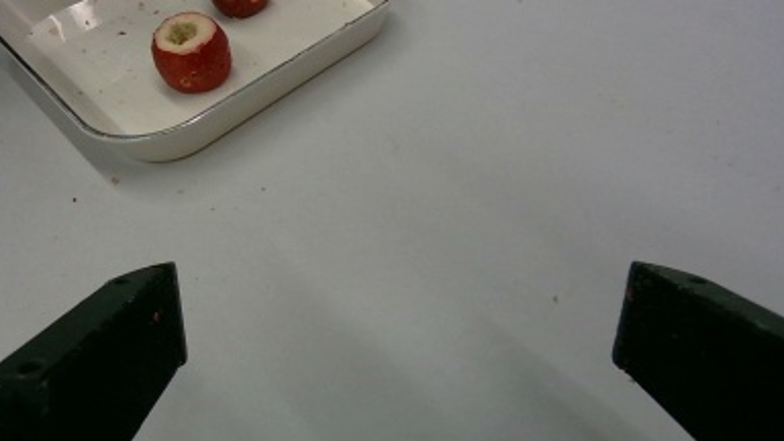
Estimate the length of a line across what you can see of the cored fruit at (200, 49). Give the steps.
Physical size ≈ 2.8 cm
Edges: (156, 61), (227, 43)
Size in pixels = √((227 − 156)² + (61 − 43)²) = 73 px
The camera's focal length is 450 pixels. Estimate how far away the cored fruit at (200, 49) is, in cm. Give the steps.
Distance from the camera = focal length × physical size / size in pixels = 450 × 2.8 / 73 = 17.3 cm
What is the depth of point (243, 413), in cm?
11.5
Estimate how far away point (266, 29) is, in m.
0.205
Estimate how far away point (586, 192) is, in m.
0.150
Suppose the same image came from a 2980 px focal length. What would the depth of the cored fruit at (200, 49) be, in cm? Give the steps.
Distance from the camera = focal length × physical size / size in pixels = 2980 × 2.8 / 73 = 114.3 cm
